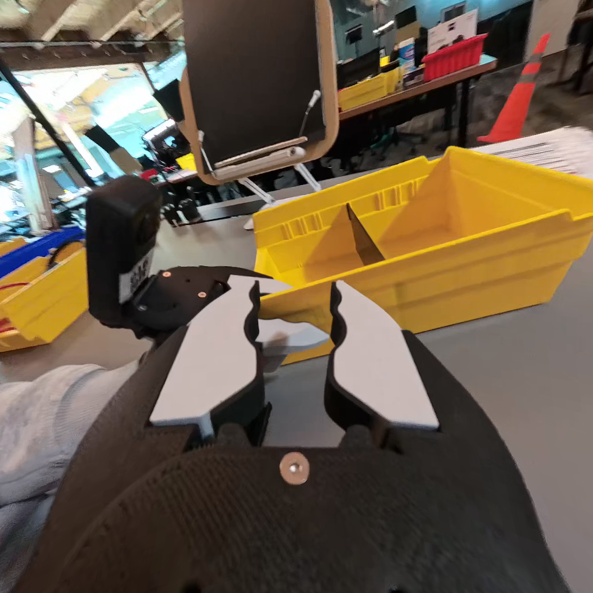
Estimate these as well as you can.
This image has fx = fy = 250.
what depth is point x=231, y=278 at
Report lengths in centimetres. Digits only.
22.3
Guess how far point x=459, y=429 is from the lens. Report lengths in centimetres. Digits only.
6.2
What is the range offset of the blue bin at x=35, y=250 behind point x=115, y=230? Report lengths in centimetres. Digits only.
64.7
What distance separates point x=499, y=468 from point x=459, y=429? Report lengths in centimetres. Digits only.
1.0
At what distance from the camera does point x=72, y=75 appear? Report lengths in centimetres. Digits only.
495.8
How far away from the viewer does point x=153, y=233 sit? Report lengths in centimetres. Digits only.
17.1
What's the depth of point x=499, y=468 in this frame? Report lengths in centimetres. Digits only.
5.5
